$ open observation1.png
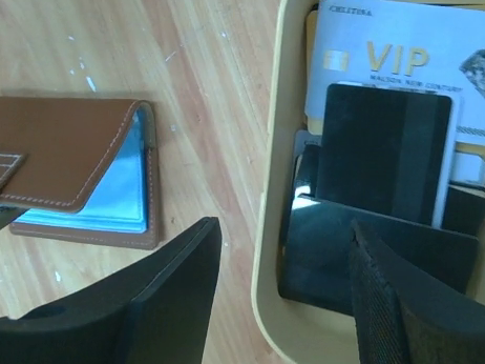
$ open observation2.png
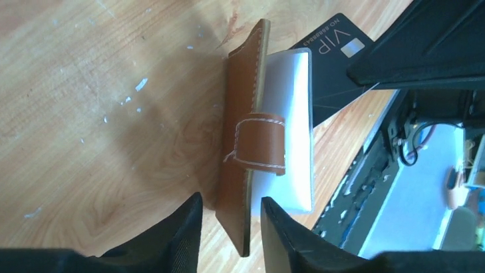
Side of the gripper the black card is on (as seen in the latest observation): right
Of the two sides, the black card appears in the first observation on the right.
